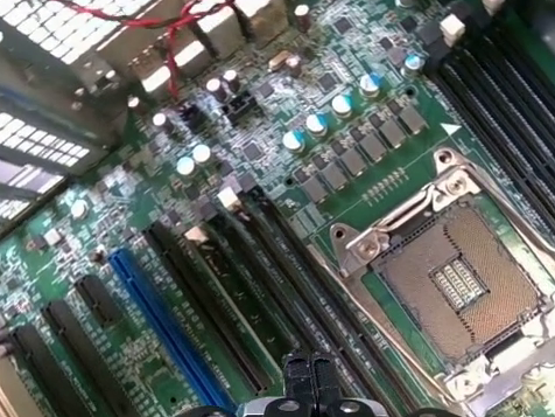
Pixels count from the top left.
the ram near (248,299) z distance from camera: 7.6 inches
camera range to the bare processor socket near (450,279): 7.7 inches
straight-line distance the ram near (248,299) to the bare processor socket near (450,279): 3.4 inches
range to pixel (352,84): 8.3 inches
pixel (71,186) depth estimate: 8.8 inches
measured depth of pixel (328,2): 8.6 inches
pixel (406,132) range from camera: 8.1 inches
